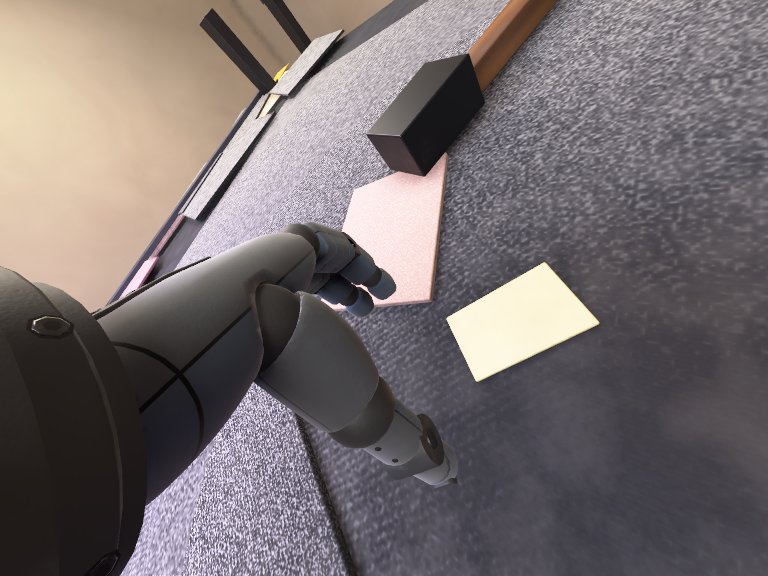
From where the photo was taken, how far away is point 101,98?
1.50 metres

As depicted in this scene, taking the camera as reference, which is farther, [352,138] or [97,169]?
[97,169]

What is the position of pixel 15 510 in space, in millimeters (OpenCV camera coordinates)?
(-33, 20, 26)

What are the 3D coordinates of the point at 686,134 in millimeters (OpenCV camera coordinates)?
(223, -113, 210)

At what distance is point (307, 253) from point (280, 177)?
2.157 feet

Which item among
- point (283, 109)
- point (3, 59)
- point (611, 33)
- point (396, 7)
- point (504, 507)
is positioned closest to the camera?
point (504, 507)

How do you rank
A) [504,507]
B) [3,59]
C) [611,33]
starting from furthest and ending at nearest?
[3,59], [611,33], [504,507]

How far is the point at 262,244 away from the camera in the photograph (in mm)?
86

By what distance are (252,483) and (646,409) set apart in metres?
0.32

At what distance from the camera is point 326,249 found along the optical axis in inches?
4.78

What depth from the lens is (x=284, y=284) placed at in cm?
8.2

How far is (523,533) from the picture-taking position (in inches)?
6.36

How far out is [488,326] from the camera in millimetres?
224

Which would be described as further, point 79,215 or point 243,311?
point 79,215

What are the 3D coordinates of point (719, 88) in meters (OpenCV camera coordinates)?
(0.249, -0.148, 0.212)

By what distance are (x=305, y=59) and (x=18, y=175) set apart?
1.46 metres

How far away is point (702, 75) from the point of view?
22.4 centimetres

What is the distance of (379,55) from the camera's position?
672 mm

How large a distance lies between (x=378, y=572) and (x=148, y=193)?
7.074 ft

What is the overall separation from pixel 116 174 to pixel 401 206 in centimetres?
199.2

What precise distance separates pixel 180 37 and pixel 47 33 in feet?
1.97

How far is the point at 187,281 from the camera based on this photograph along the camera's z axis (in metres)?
0.06

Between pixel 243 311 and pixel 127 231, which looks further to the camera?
pixel 127 231
